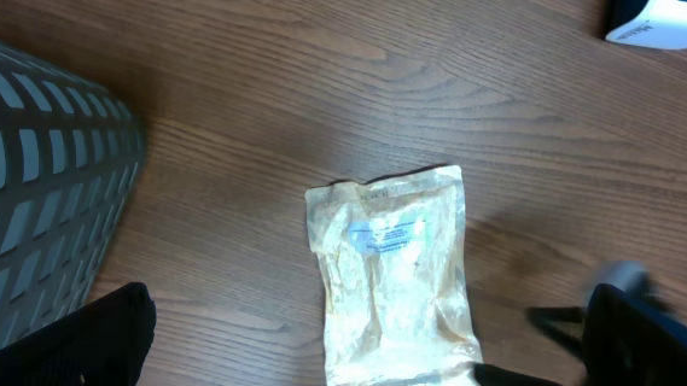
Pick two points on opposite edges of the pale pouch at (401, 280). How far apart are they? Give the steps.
Physical size ≈ 13.7 cm
Edge pixels: (326, 289), (464, 274)
Apparent size = √((464 - 326)² + (289 - 274)²) = 139 px
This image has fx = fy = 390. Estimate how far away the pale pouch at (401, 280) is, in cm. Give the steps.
Distance from the camera = focal length · physical size / apparent size = 390 · 13.7 / 139 = 38.4 cm
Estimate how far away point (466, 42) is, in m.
0.37
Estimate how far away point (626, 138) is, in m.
0.40
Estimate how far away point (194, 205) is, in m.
0.37
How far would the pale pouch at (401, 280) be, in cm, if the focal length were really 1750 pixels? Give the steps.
Distance from the camera = focal length · physical size / apparent size = 1750 · 13.7 / 139 = 172.5 cm
